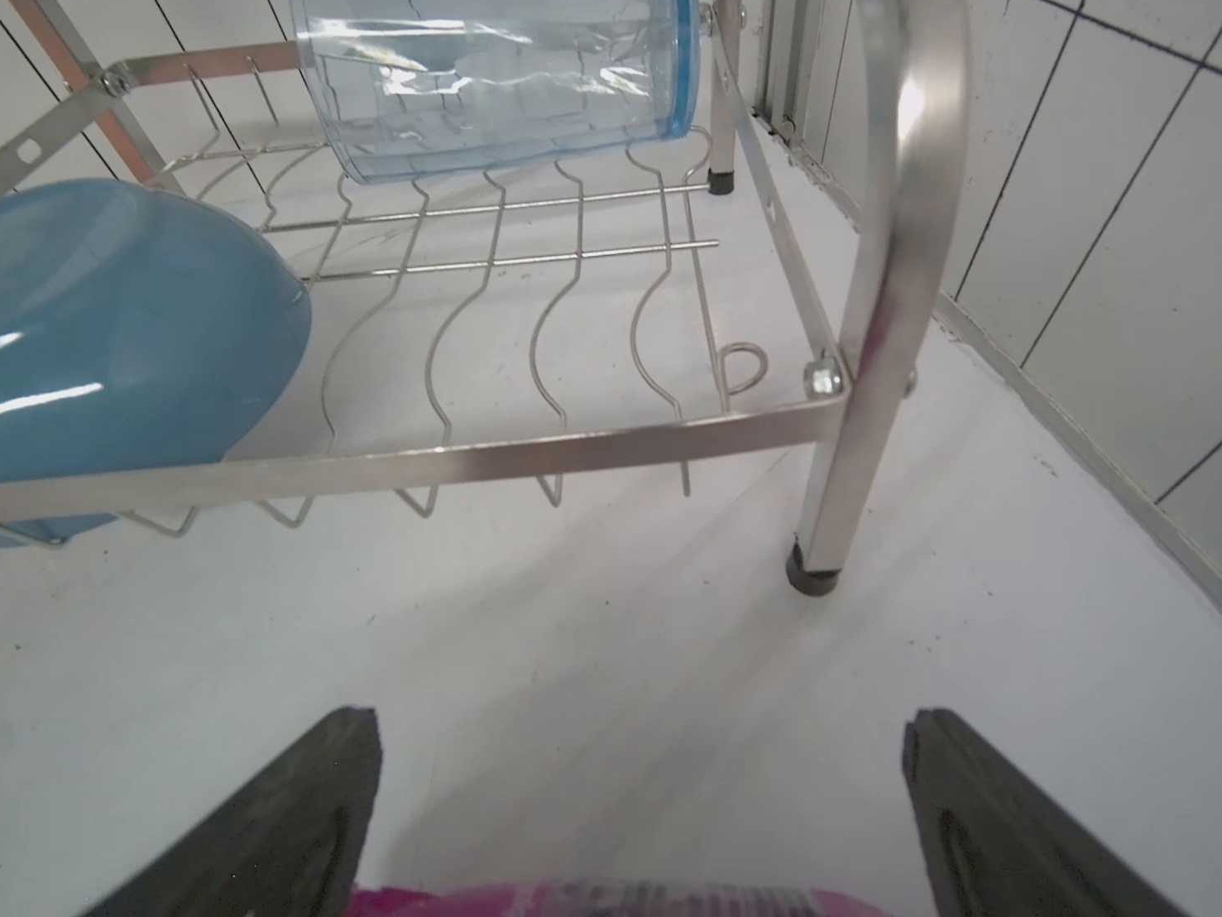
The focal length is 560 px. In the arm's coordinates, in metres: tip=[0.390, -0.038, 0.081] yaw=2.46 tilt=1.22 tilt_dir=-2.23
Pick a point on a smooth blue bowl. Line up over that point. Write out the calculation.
Smooth blue bowl: at (67, 335)
Spot straight below the gripper: (667, 819)
Offset right in the image ~ -0.143 m
Offset up in the image ~ 0.079 m
Image right, in the arm's axes = (cos(yaw), sin(yaw)) = (cos(2.46), sin(2.46)) = (-0.777, 0.630)
Image up, in the arm's axes = (-sin(yaw), cos(yaw)) = (-0.630, -0.777)
Move = offset right * image right + offset up * image up = -0.143 * (-0.777, 0.630) + 0.079 * (-0.630, -0.777) = (0.061, -0.151) m
New position = tip + move = (0.390, -0.038) + (0.061, -0.151) = (0.451, -0.189) m
Distance to move = sqrt(0.061**2 + (-0.151)**2) = 0.163 m
Lined up before moving (within 0.02 m)? 0.163 >= 0.02, so no
